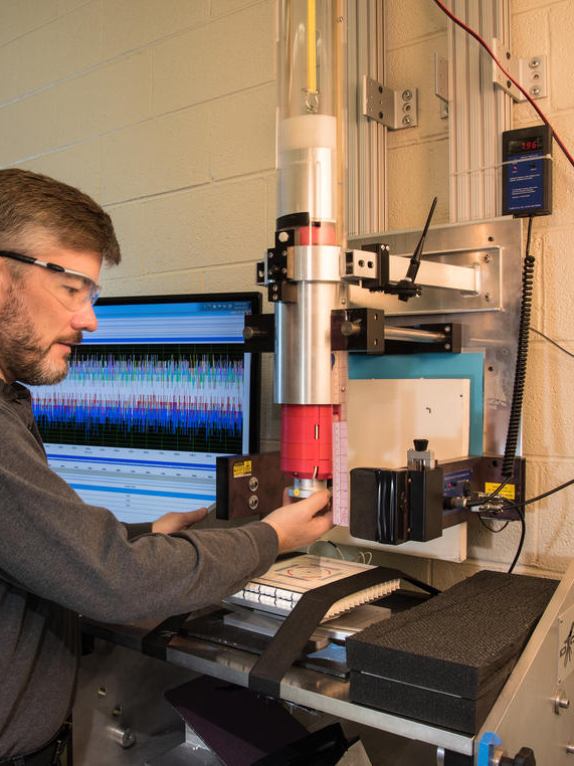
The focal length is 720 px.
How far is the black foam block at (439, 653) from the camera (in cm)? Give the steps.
Opposite edges: (346, 641), (528, 641)
Physical span ≈ 20.8 cm
Apparent span = 528 − 346 = 182 px
Distance = focal length × physical span ÷ apparent span = 720 × 20.8 ÷ 182 = 82.3 cm
